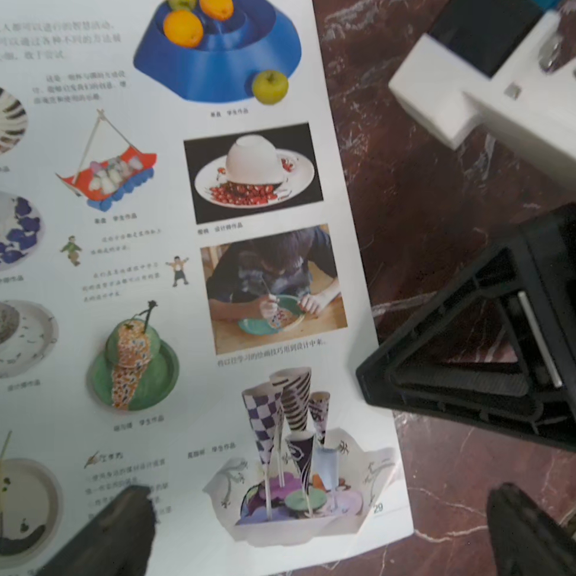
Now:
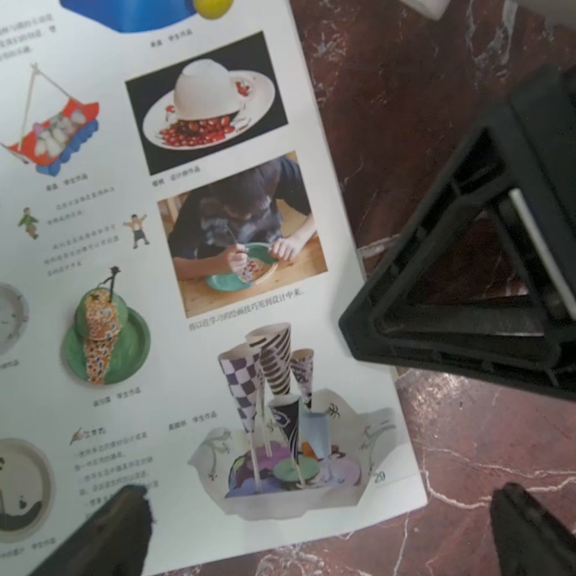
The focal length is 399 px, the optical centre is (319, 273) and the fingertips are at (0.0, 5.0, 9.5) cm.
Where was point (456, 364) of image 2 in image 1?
[457, 413]
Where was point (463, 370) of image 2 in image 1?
[462, 418]
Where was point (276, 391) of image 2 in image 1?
[293, 427]
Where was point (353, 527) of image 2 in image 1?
[340, 557]
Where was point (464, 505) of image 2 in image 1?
[433, 539]
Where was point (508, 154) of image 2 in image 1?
[520, 268]
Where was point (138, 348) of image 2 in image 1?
[166, 378]
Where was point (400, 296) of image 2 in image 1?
[410, 354]
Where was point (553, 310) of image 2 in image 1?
[540, 378]
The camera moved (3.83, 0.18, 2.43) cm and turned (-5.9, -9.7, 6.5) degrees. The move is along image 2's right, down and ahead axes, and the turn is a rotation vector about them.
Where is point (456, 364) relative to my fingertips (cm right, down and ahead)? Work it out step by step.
Same point in image 1: (457, 413)
Lens distortion: small
Corrected for the turn = (457, 413) rotated by (5.9, 9.7, -6.5) degrees = (546, 356)
Shift in x = 546 - 456 = 90 px
Pixels from centre = 546 - 319 = 227 px
Depth = (focal length · move right - pixels from centre · move ahead) / shift = (399 · 3.83 - 227 · 2.43) / 90 = (1528.17 - 551.61) / 90 = 976.56 / 90 = 10.9 cm
Right of the camera ≈ 3.8 cm
Down from the camera ≈ 2.3 cm
From the fingertips = (right, down, depth) - fingertips = (3.8, 2.3, 10.9) - (0.0, 5.0, 9.5) = (3.8, -2.7, 1.4) cm
Would the fingertips close on that exact spot? no
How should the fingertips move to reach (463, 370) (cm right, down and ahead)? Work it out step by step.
Same point in image 1: (462, 418)
Lens distortion: small
Corrected for the turn = (462, 418) rotated by (5.9, 9.7, -6.5) degrees = (552, 361)
Shift in x = 552 - 463 = 89 px
Pixels from centre = 552 - 319 = 233 px
Depth = (focal length · move right - pixels from centre · move ahead) / shift = (399 · 3.83 - 233 · 2.43) / 89 = (1528.17 - 566.19) / 89 = 961.98 / 89 = 10.8 cm
Right of the camera ≈ 3.9 cm
Down from the camera ≈ 2.4 cm
From the fingertips = (right, down, depth) - fingertips = (3.9, 2.4, 10.8) - (0.0, 5.0, 9.5) = (3.9, -2.6, 1.3) cm
Would the fingertips close on that exact spot? no
